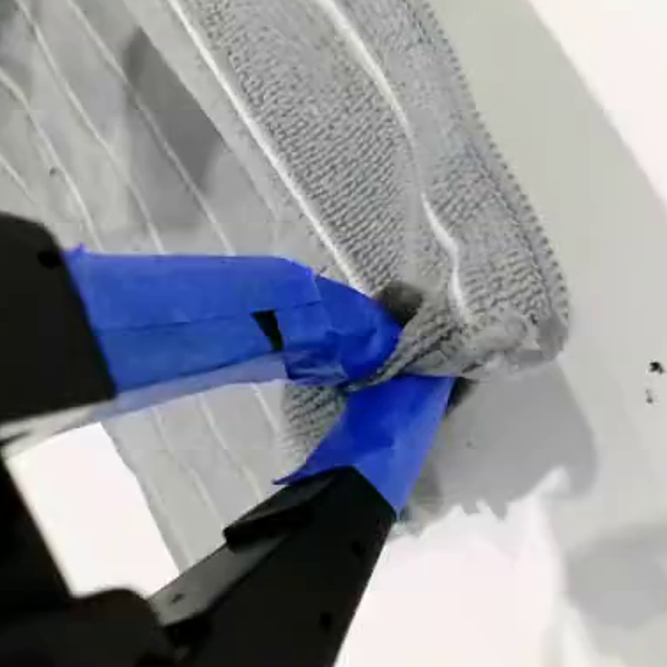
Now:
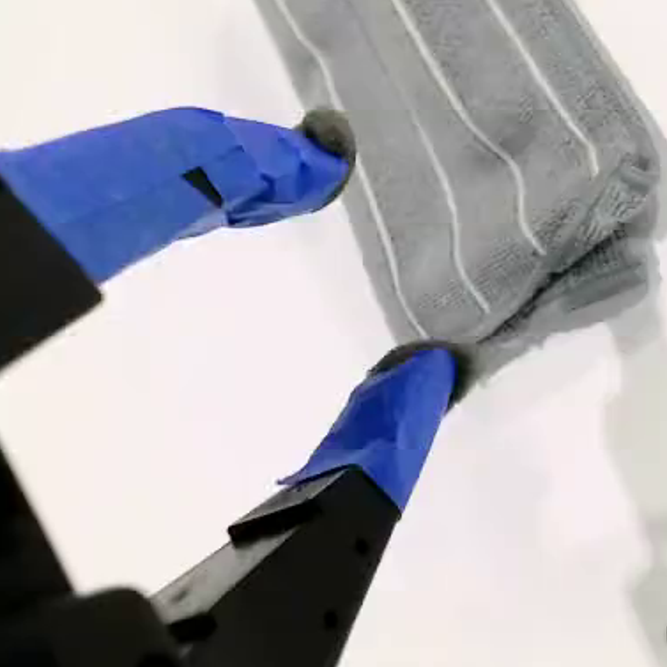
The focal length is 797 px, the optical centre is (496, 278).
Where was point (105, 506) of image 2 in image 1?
out of view
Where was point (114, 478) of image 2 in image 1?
out of view
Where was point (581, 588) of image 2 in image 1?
out of view
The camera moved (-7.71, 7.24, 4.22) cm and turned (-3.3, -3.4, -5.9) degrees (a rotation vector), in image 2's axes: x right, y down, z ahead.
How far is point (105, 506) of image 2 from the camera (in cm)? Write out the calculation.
Match in image 1: out of view, so can't triangulate
Estimated depth ≈ 35.8 cm
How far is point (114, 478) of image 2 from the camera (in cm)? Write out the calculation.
Match in image 1: out of view, so can't triangulate
Estimated depth ≈ 35.1 cm
